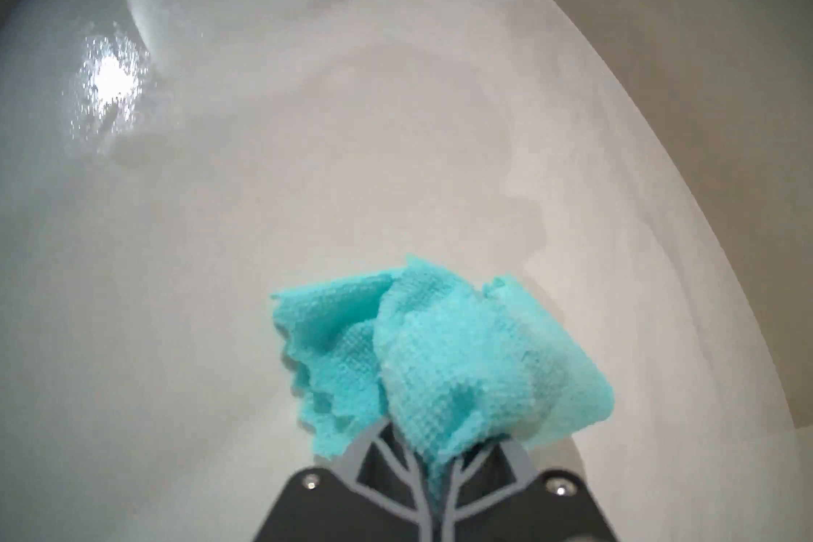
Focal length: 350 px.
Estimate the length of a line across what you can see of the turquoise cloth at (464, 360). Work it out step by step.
Real span ~ 9.0 cm
Edge pixels: (301, 404), (566, 333)
Apparent span = sqrt((566 - 301)**2 + (404 - 333)**2) = 274 px
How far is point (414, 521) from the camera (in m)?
0.063
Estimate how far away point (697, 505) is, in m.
0.245
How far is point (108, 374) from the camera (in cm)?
8.7
